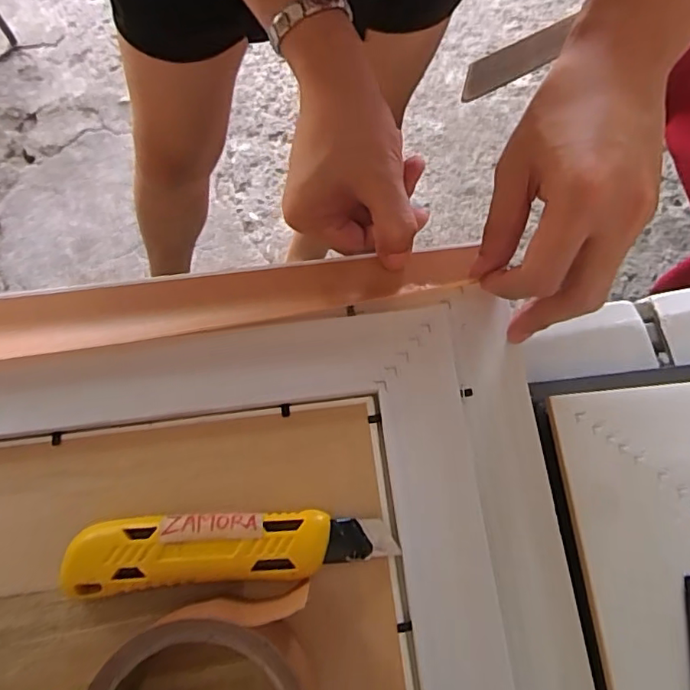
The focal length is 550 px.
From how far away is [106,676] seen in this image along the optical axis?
0.741ft

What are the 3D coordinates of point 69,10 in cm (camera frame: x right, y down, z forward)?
(-67.2, -81.5, 135.1)

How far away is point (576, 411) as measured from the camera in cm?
29.7

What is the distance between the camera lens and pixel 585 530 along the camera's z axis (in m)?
0.28

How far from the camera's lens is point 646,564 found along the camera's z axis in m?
0.27

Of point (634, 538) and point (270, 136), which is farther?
point (270, 136)

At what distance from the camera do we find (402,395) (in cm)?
29.9

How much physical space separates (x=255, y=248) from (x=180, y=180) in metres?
0.46

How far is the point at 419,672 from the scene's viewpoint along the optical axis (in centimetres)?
26.8

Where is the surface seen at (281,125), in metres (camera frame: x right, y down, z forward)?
(-0.141, -0.493, 1.242)

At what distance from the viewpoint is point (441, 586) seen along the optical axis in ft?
0.92

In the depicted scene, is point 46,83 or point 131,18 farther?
point 46,83

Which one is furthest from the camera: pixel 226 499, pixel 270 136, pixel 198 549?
pixel 270 136

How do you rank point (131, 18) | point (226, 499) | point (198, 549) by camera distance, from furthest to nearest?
1. point (131, 18)
2. point (226, 499)
3. point (198, 549)

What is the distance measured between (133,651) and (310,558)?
8.5 cm

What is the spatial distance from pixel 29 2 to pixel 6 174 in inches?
19.09

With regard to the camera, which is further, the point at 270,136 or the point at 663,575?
the point at 270,136

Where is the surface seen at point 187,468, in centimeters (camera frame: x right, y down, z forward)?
(-8.5, 6.6, 29.8)

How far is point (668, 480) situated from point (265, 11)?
1.075ft

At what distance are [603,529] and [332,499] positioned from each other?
137 millimetres

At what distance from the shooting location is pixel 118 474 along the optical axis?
0.29 metres

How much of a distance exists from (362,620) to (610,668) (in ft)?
0.39

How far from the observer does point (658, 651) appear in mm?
261
